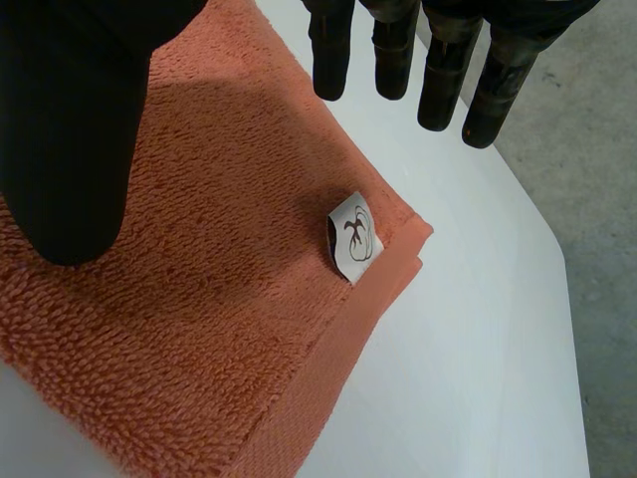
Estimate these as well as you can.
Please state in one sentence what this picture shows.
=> The picture shows an orange terry cloth with a small tag lying on a smooth white surface, with the dark fingers of a gripper above it.
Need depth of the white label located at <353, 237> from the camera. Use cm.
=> Approximately 18.1 cm.
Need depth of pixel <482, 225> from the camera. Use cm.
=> Approximately 37.1 cm.
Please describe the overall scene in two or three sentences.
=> A textured orange cloth rests on a white surface, and a small tag with a dark printed design is attached near one of its corners. Black robotic fingers extend into view from the top and the left. A grey floor is visible beyond the edge of the white surface.
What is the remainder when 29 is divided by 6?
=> The remainder is 5.
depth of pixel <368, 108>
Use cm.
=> Approximately 30.5 cm.
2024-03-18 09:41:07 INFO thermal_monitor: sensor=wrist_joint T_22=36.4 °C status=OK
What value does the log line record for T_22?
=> The log line records a T_22 value of 36.4 °C.
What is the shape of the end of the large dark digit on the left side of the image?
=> The end of the digit is rounded.
